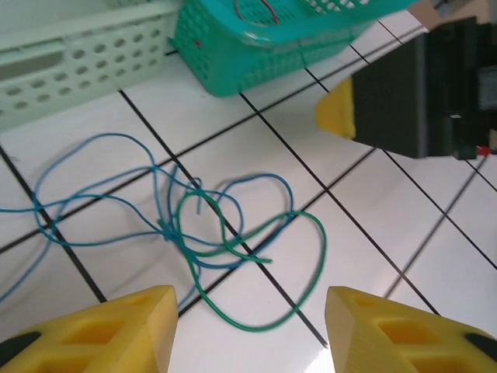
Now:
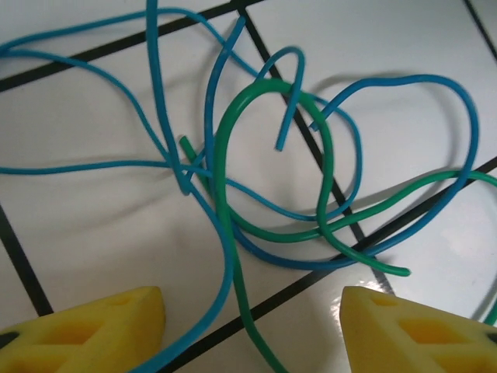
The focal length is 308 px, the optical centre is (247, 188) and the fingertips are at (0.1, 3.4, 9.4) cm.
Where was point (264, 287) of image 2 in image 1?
[208, 279]
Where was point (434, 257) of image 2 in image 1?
[285, 253]
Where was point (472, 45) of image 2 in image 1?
[283, 155]
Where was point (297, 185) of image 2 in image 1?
[212, 231]
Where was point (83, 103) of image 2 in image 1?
[110, 212]
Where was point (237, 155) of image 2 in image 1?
[184, 222]
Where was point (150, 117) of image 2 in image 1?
[143, 213]
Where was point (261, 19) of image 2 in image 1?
[185, 162]
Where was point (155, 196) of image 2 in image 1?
[152, 248]
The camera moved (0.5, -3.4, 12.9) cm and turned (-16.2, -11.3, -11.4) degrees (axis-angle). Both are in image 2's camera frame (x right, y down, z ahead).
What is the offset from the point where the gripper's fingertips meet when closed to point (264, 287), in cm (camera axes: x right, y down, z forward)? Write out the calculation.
Same point in image 1: (208, 279)
Lens distortion: small
With the camera's turn undone = (208, 279) rotated by (16.2, 11.3, 11.4) degrees = (261, 186)
Disparity in y = 186 - 287 = -101 px
Pixels from centre = 186 - 188 = -2 px
Depth = (focal length * move down - pixels from centre * move ahead) / disparity = (308 * (-3.4) - (-2) * 12.9) / (-101) = (-1047.2 - (-25.8)) / (-101) = -1021.4 / (-101) = 10.1 cm
Right of the camera = (x - centre x) * depth / focal length = (264 - 247) * 10.1 / 308 = 0.6 cm
Down from the camera = (y - centre y) * depth / focal length = (287 - 188) * 10.1 / 308 = 3.2 cm
Offset = (right, down, depth) - fingertips = (0.6, 3.2, 10.1) - (0.1, 3.4, 9.4) = (0.5, -0.2, 0.7) cm
Between the fingers? maybe
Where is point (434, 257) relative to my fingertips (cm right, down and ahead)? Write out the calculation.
Same point in image 1: (285, 253)
Lens distortion: small
With the camera's turn undone = (285, 253) rotated by (16.2, 11.3, 11.4) degrees = (342, 179)
Disparity in x = 342 - 434 = -92 px
Pixels from centre = 342 - 247 = 95 px
Depth = (focal length * move right - pixels from centre * move ahead) / disparity = (308 * 0.5 - 95 * 12.9) / (-92) = (154 - 1225.5) / (-92) = -1071.5 / (-92) = 11.6 cm
Right of the camera = (x - centre x) * depth / focal length = (434 - 247) * 11.6 / 308 = 7.0 cm
Down from the camera = (y - centre y) * depth / focal length = (257 - 188) * 11.6 / 308 = 2.6 cm
Offset = (right, down, depth) - fingertips = (7.0, 2.6, 11.6) - (0.1, 3.4, 9.4) = (6.9, -0.8, 2.2) cm
Between the fingers? no
